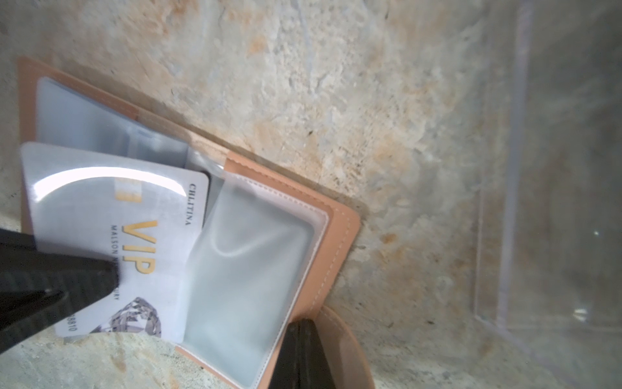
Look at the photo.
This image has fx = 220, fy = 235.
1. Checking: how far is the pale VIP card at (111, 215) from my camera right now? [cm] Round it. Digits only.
9
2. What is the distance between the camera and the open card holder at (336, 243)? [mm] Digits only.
90
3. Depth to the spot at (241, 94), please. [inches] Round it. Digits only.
3
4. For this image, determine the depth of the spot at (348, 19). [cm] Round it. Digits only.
8
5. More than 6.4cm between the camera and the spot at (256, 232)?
Yep
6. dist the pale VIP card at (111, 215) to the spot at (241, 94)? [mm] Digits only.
71
